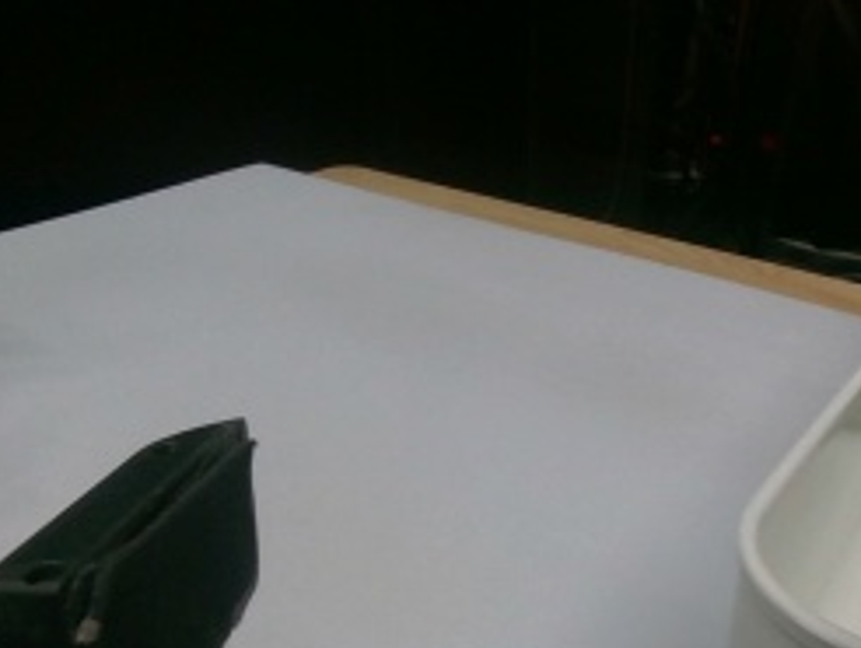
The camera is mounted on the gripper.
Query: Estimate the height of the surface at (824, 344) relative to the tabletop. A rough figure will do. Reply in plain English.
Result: Its height is 0 millimeters.
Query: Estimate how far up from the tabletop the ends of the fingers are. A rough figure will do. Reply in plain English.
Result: I'd estimate 113 millimeters.
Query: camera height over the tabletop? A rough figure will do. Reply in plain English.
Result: It's 179 millimeters up.
